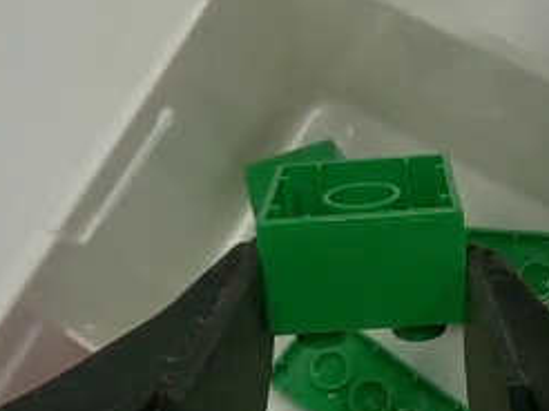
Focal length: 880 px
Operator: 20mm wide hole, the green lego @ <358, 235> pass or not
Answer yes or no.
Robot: no
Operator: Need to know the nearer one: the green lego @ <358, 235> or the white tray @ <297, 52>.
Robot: I'd say the green lego.
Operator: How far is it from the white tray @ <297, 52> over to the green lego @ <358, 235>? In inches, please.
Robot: The distance is about 6.8in.
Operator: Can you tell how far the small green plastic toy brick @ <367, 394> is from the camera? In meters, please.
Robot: About 0.282m from the camera.
